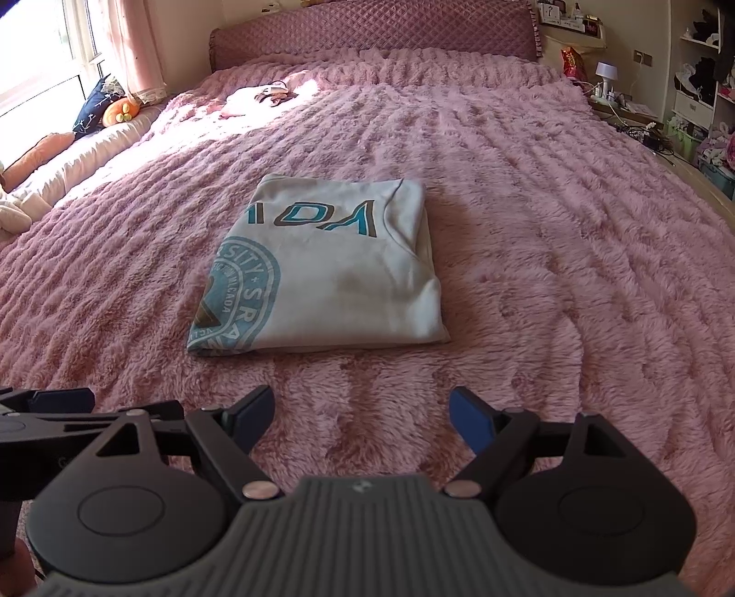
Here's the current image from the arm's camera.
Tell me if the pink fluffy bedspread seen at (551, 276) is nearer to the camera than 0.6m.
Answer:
yes
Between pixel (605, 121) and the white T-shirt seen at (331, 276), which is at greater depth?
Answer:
pixel (605, 121)
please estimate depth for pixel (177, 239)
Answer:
0.478m
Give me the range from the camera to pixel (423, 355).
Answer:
0.290m
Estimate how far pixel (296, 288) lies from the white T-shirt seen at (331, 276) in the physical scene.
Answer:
0.036m
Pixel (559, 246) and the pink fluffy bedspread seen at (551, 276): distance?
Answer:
0.075m
